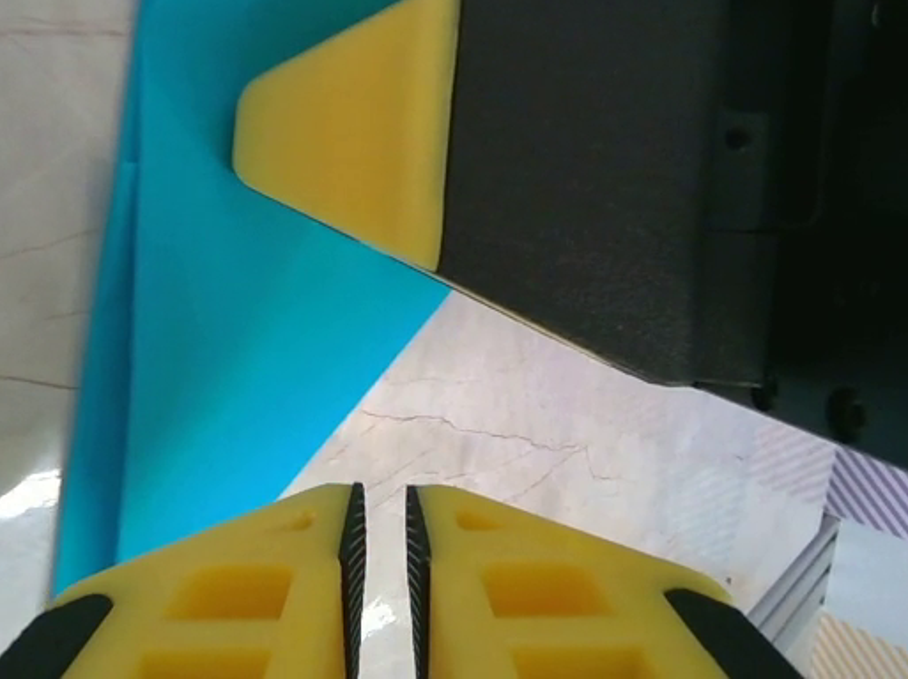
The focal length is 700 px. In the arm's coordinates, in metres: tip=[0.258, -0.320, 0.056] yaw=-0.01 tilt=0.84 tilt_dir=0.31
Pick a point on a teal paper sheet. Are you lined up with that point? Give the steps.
Teal paper sheet: at (245, 324)
Going straight down, the gripper lands at: (220, 430)
Offset right in the picture ≈ 0.006 m
Offset up in the picture ≈ 0.018 m
Picture right, in the arm's axes = (cos(yaw), sin(yaw)) = (cos(-0.01), sin(-0.01)) = (1.000, -0.010)
Picture up, in the arm's axes = (-sin(yaw), cos(yaw)) = (0.010, 1.000)
Move = offset right · picture right + offset up · picture up = 0.006 · (1.000, -0.010) + 0.018 · (0.010, 1.000) = (0.006, 0.018) m
New position = tip + move = (0.258, -0.320) + (0.006, 0.018) = (0.264, -0.302) m
Length of the move = √(0.006² + 0.018²) = 0.019 m
Lined up (within 0.02 m)? 0.019 < 0.02, so yes
